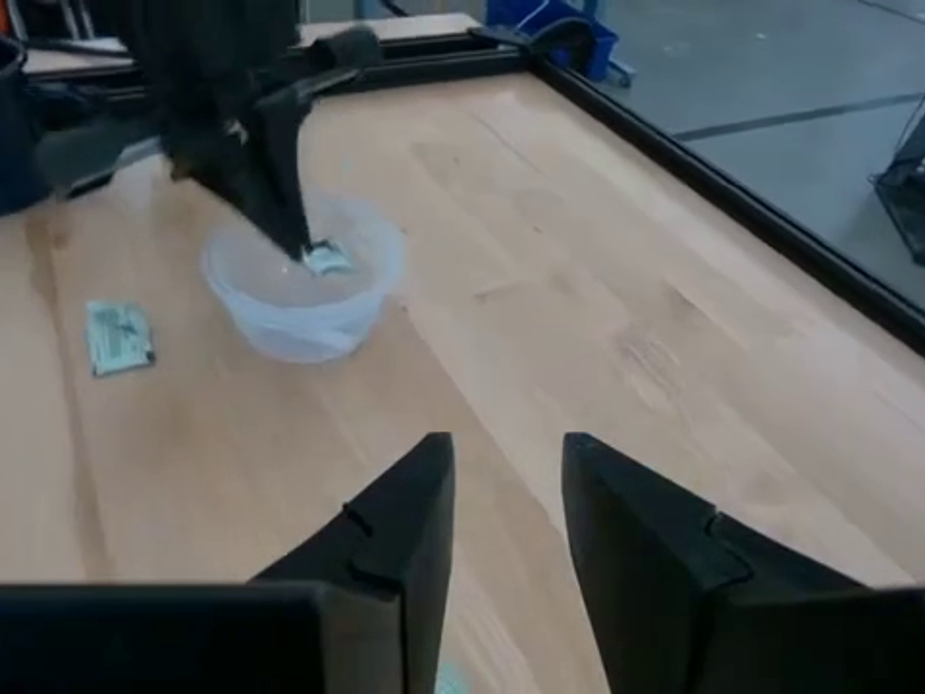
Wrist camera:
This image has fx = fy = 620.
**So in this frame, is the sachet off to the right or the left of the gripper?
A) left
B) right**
A

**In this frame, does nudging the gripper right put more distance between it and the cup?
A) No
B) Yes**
B

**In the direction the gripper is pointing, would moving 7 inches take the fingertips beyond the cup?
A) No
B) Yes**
A

